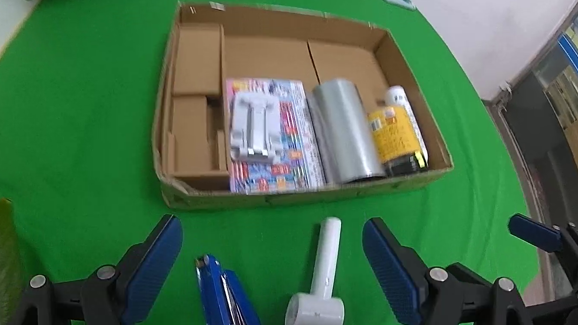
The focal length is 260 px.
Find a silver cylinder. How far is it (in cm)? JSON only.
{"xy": [345, 132], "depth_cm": 33.7}
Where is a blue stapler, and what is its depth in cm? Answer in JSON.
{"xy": [227, 312], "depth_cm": 24.4}
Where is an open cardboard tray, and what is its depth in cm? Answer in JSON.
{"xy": [304, 194], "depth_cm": 31.5}
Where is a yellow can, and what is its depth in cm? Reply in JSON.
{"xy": [394, 136], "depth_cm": 34.3}
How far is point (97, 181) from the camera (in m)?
0.318
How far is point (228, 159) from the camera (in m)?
0.303
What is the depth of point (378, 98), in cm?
47.9
